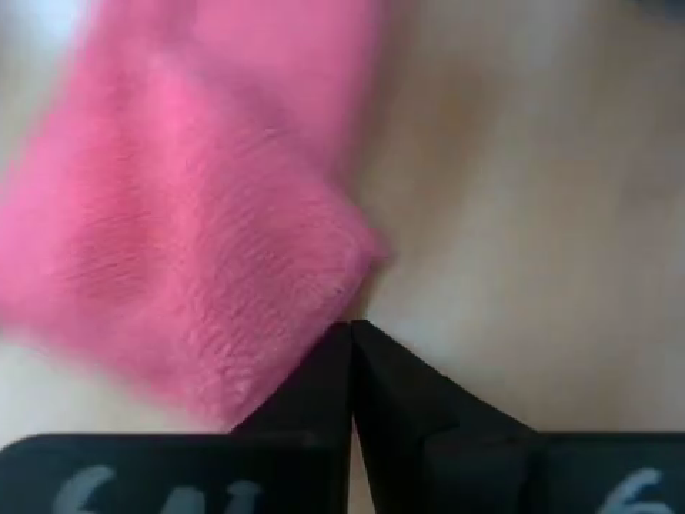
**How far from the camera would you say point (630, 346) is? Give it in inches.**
3.8 inches

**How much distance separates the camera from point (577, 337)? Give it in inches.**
3.9 inches

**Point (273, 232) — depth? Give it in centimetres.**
11.6 centimetres

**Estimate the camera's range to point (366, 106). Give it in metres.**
0.129 metres

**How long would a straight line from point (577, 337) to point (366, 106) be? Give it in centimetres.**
7.8 centimetres

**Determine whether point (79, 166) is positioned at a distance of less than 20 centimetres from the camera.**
yes

